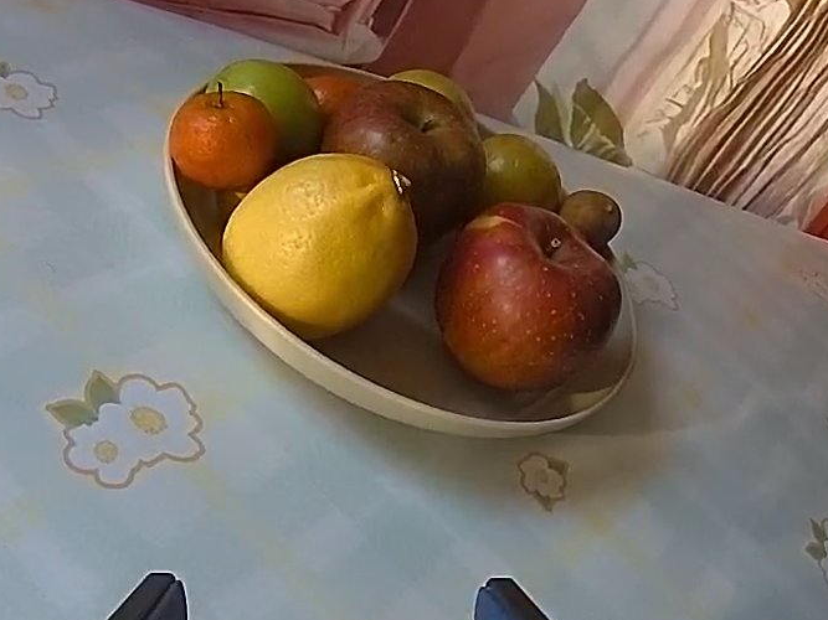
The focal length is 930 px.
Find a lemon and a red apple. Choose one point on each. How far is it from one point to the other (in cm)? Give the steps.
Lemon: pixel (320, 239), depth ≈ 26.6 cm
Red apple: pixel (528, 301), depth ≈ 28.9 cm
Offset across the image ≈ 6.7 cm
Depth offset = 28.9 - 26.6 = 2.3 cm
Total distance = √(offset across the image² + depth offset²) = √(6.7² + 2.3²) = 7.1 cm
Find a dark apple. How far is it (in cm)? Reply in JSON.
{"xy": [410, 128], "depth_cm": 31.2}
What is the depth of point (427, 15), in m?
0.566
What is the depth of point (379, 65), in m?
0.592
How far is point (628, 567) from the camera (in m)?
0.306
